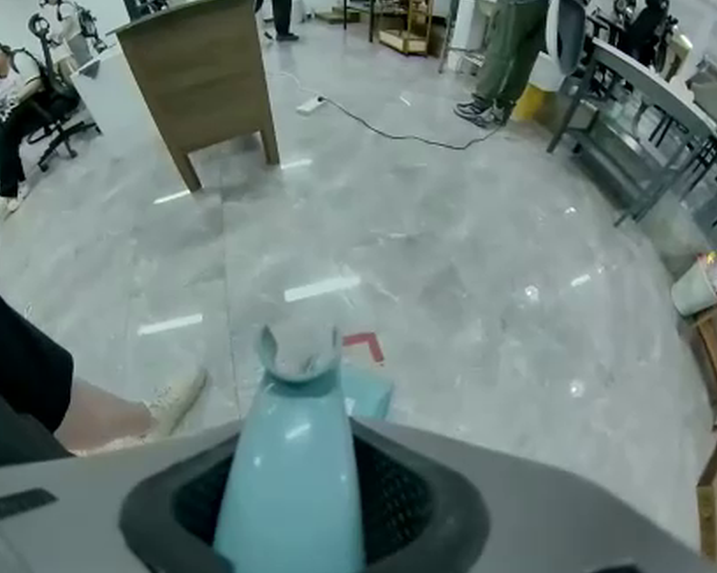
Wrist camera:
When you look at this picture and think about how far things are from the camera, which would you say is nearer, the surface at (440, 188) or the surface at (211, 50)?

surface at (211, 50)

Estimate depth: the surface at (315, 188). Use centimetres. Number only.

111.8

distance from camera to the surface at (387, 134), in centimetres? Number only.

139.5

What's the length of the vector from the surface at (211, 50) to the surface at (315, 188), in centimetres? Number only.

68.1

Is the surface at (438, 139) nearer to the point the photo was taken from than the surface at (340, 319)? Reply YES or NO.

NO

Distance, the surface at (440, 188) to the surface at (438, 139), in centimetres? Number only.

45.8

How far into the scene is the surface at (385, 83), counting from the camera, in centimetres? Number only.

181.8

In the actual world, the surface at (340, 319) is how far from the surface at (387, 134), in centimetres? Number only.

113.5

